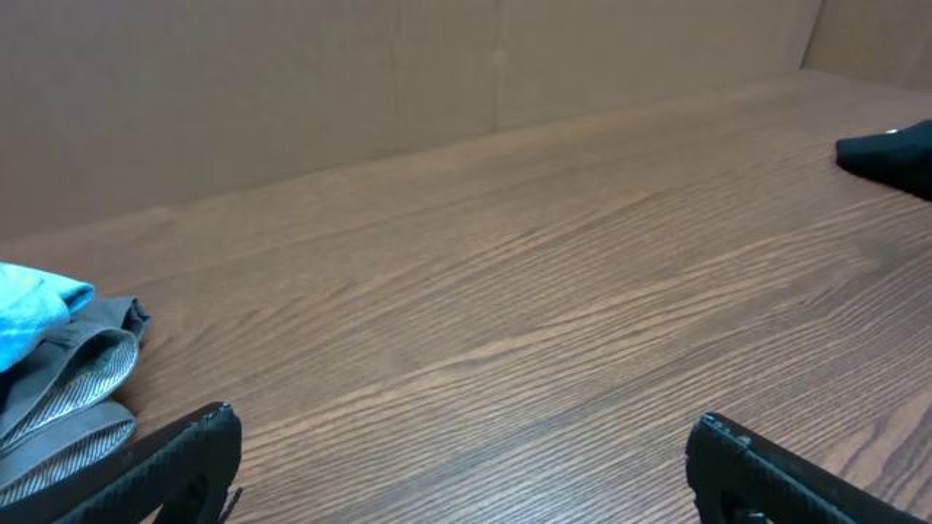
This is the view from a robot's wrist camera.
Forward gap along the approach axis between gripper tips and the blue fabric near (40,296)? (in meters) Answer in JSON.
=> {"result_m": 0.139}
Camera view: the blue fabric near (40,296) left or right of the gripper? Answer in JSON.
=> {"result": "left"}
